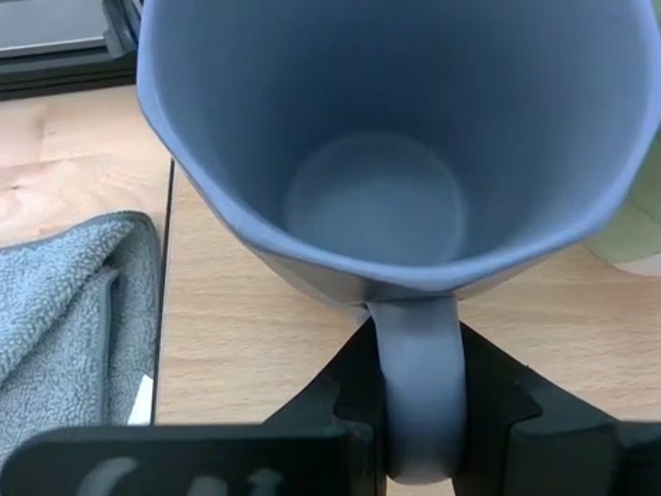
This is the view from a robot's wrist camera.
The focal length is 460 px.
### Between the spot at (x=440, y=220) and the spot at (x=62, y=169), how much farther out is the latter in centimeters?
12.1

### Between the spot at (x=379, y=179) and the grey cloth @ (x=26, y=334), how much farther out is the latter in centimeters?
5.5

### Between the spot at (x=484, y=178) and the spot at (x=133, y=413), how much farther out is the latter in centimeters?
6.3

### What's the distance from my viewpoint to the spot at (x=439, y=110) in centimeters?
13.6

### how far is it the grey cloth @ (x=26, y=334) to the spot at (x=379, y=179)
[centimeters]
16.5

